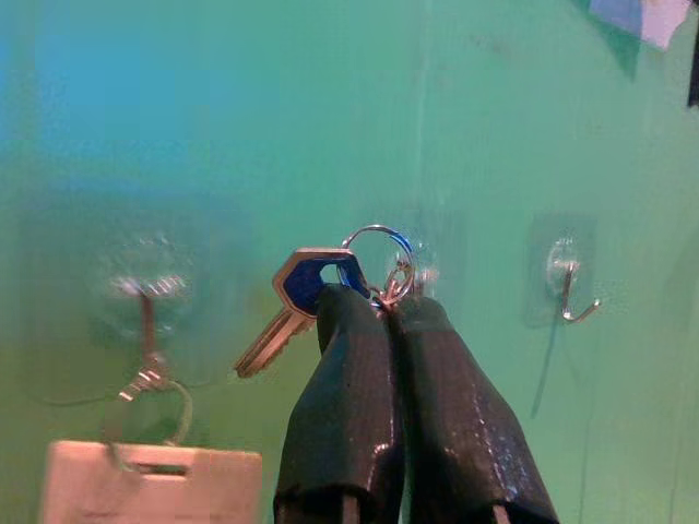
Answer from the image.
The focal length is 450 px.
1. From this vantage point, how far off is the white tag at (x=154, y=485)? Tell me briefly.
From where the picture was taken, the white tag at (x=154, y=485) is about 12.3 centimetres away.
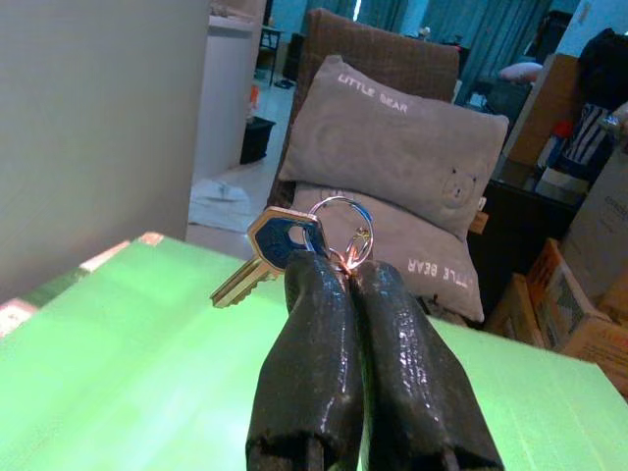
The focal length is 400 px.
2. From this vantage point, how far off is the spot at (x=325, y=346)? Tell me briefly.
From where the picture was taken, the spot at (x=325, y=346) is about 6.5 centimetres away.
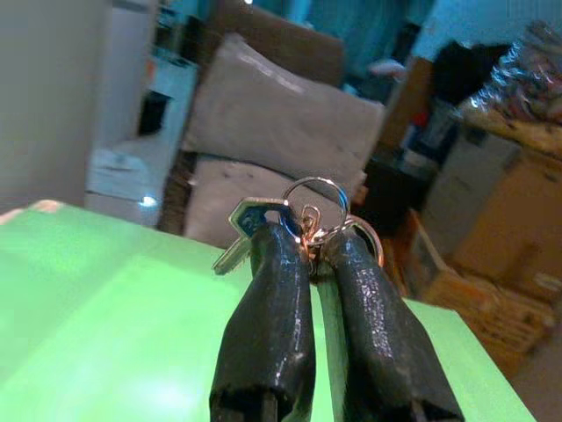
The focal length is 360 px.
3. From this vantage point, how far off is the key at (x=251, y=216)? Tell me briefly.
From where the picture was taken, the key at (x=251, y=216) is about 10.9 centimetres away.
